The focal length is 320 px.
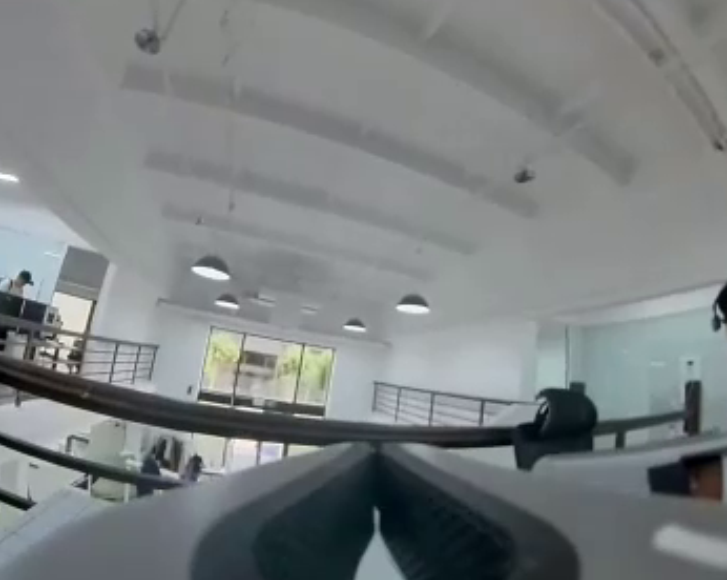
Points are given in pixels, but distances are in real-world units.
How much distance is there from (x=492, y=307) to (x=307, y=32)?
175.08 inches

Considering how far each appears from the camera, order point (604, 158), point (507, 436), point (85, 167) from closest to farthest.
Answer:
point (507, 436)
point (604, 158)
point (85, 167)

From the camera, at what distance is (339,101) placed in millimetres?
2931

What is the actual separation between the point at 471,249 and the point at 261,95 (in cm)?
411.1

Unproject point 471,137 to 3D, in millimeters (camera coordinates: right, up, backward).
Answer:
(1156, 1633, -3105)

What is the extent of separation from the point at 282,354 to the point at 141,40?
6.14 m

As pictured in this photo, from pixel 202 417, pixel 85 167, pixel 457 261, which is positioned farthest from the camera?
pixel 457 261

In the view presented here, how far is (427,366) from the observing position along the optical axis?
641.1 centimetres

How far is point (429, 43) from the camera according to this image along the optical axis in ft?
6.83

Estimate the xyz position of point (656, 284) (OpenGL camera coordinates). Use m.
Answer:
(3.190, 0.054, -2.729)

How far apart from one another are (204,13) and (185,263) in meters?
5.04

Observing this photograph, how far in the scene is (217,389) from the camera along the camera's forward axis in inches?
241.05

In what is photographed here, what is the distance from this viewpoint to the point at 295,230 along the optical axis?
543.5 centimetres

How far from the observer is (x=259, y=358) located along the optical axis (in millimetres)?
6590

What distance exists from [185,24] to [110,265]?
3932 millimetres

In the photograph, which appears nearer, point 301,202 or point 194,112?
point 194,112

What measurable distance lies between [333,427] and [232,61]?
3.24m

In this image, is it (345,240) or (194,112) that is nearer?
(194,112)

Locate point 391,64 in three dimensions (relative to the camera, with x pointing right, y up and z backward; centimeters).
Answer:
(24.3, 195.6, -239.7)

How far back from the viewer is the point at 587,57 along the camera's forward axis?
181.1 centimetres

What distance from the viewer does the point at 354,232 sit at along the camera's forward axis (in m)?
5.26

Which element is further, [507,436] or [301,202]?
[301,202]

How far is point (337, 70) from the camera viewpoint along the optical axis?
253.9 centimetres
